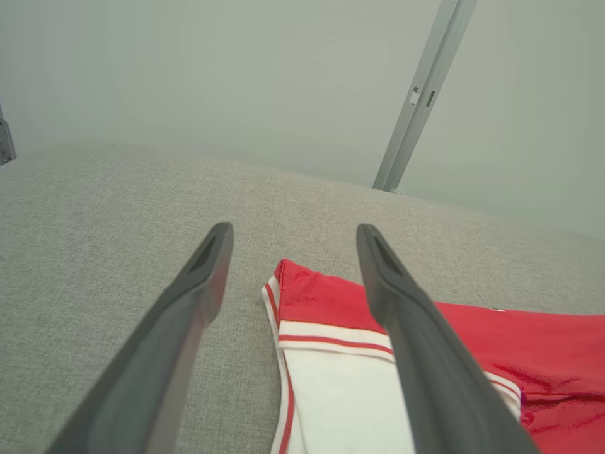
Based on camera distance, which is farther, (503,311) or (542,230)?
(542,230)

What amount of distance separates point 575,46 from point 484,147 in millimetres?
272

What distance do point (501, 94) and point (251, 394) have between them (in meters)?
0.834

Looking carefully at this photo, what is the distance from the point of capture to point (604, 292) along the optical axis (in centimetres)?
38.1

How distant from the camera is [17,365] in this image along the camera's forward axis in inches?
6.68

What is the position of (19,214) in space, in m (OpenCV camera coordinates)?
(-0.266, -0.011, 0.266)

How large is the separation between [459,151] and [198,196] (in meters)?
0.704

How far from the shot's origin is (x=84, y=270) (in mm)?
230

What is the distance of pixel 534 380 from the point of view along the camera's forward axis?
0.789 ft

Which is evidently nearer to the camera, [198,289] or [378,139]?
[198,289]

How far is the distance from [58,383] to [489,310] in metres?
0.332

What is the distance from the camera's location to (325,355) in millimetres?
215

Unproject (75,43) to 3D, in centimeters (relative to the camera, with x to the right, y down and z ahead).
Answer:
(-49.9, -40.4, 61.8)

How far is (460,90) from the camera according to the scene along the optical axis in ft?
2.339

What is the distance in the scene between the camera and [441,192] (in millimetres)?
860

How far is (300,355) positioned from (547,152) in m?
0.906

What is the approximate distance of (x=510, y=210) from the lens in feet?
2.932

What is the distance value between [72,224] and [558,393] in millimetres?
424

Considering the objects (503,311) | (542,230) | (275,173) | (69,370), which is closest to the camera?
(69,370)

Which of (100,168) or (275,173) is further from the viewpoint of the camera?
(275,173)

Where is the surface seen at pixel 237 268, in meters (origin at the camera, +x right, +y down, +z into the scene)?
(-0.057, 0.036, 0.269)

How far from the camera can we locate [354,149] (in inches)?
30.74

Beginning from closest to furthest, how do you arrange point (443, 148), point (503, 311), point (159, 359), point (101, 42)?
1. point (159, 359)
2. point (503, 311)
3. point (101, 42)
4. point (443, 148)
